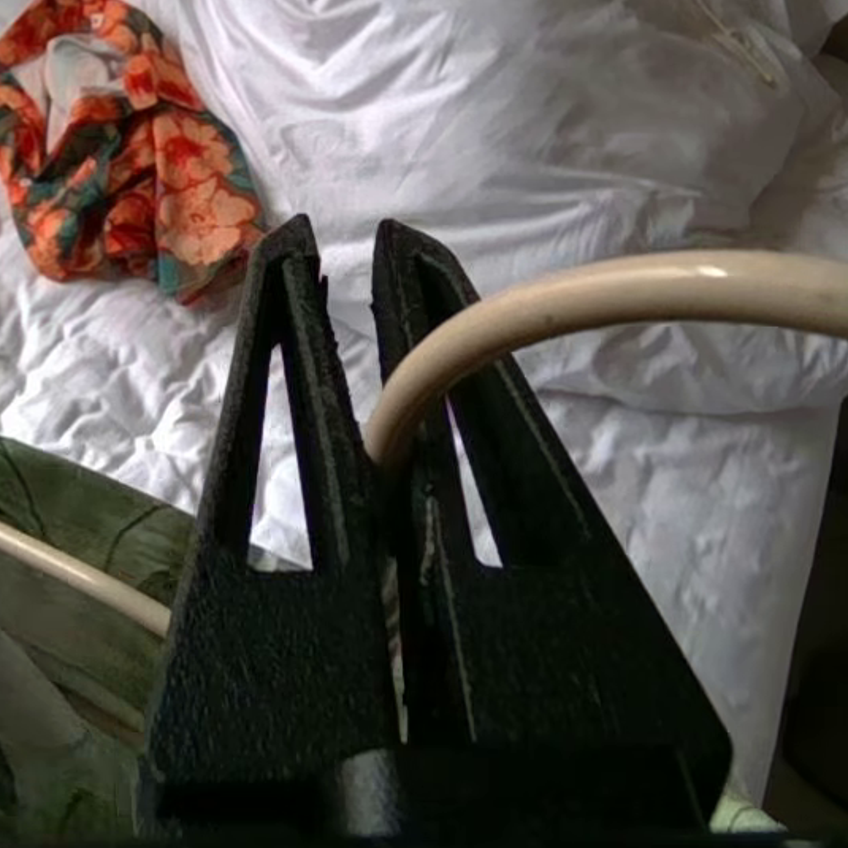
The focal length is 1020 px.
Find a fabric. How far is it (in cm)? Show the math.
Position in the image: (126, 175)
Edge pixels: (14, 218), (197, 96)
Apparent span = sqrt((197 - 14)^2 + (218 - 96)^2) = 220 px
True span: about 22.9 cm
Distance from the camera = focal length * true span / apparent span = 1020 * 22.9 / 220 = 106.2 cm
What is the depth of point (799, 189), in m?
1.127
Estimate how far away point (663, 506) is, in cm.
97.1
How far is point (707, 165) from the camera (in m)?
0.982
